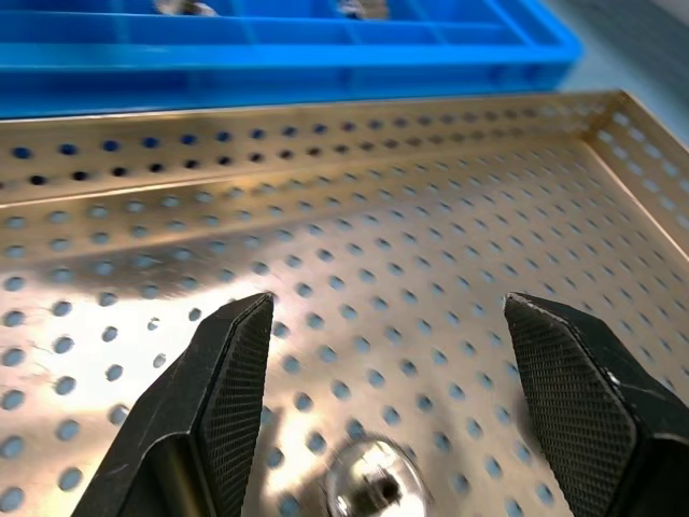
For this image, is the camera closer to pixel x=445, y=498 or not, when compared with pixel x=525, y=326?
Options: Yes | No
No
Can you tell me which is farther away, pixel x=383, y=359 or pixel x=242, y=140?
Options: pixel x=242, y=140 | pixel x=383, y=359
pixel x=242, y=140
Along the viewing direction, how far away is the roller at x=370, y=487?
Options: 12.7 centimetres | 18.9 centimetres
12.7 centimetres
